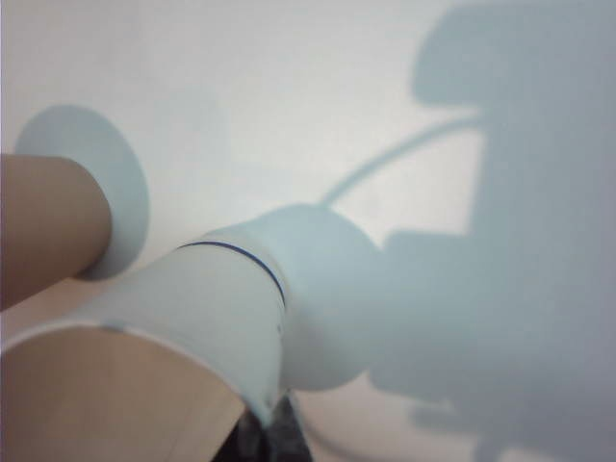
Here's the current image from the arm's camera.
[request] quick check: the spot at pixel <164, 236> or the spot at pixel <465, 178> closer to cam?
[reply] the spot at pixel <465, 178>
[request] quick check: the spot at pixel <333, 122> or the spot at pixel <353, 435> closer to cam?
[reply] the spot at pixel <333, 122>
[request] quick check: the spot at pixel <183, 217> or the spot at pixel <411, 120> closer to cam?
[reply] the spot at pixel <411, 120>
